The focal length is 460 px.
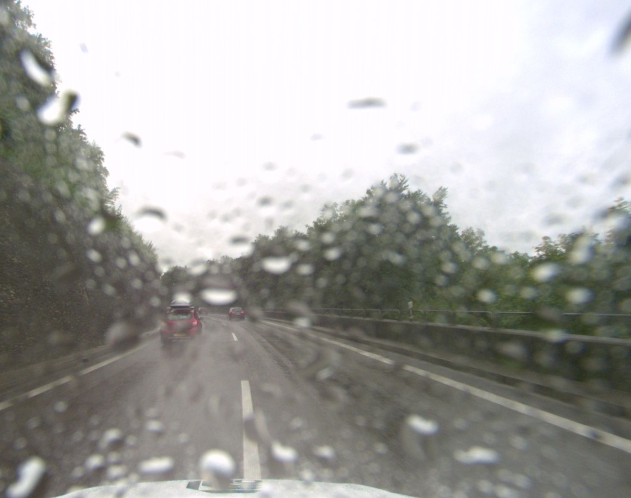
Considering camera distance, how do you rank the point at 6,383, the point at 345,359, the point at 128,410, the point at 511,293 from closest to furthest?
the point at 128,410 < the point at 6,383 < the point at 345,359 < the point at 511,293

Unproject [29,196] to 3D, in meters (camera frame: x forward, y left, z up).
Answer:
(14.53, 9.78, 1.85)

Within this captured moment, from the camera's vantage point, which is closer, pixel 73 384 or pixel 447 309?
pixel 73 384

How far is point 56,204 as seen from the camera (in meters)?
17.0

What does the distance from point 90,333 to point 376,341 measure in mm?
10434

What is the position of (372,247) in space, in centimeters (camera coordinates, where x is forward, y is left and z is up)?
(3924, -411, 1)

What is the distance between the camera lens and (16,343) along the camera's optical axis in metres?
10.2

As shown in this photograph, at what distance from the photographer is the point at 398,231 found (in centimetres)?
4135

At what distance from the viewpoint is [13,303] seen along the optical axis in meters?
10.7

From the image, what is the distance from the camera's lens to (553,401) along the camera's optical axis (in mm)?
7494

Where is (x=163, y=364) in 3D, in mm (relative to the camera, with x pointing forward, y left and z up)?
(17462, 6145, -4568)

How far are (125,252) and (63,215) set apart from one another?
11.4 metres

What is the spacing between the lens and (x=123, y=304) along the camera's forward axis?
22.7 meters

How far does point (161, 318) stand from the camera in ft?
58.6

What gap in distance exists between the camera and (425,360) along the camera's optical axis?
1260 centimetres

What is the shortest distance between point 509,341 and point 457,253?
26066mm

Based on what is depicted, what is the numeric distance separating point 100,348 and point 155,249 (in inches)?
1580

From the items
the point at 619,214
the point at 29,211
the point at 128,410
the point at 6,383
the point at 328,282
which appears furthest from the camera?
the point at 328,282

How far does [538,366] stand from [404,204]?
32522 millimetres

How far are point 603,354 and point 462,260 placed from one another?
1055 inches

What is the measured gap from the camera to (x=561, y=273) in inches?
829

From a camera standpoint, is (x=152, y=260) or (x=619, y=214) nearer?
(x=619, y=214)

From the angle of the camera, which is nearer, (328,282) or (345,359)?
(345,359)
